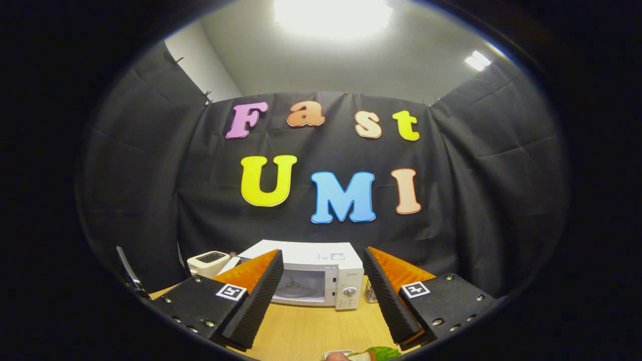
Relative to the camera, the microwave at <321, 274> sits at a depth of 18 inches.
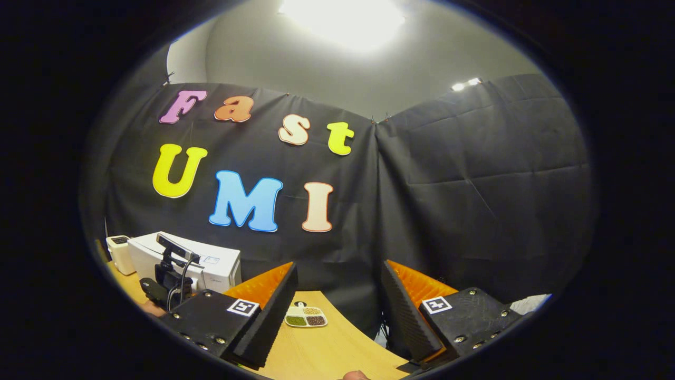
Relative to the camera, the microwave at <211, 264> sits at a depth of 15 inches.
